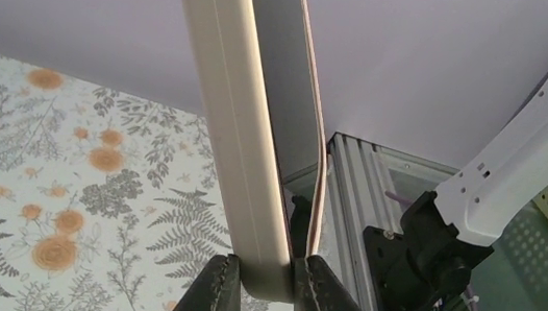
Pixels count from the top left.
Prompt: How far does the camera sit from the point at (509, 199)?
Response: 0.439 meters

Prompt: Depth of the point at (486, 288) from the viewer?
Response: 0.658 meters

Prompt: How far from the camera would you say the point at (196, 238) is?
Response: 0.531 meters

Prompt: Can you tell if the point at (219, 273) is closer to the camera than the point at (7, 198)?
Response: yes

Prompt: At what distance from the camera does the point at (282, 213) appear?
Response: 0.090 meters

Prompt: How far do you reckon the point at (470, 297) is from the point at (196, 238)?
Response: 0.368 meters

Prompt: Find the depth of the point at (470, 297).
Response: 0.613 meters

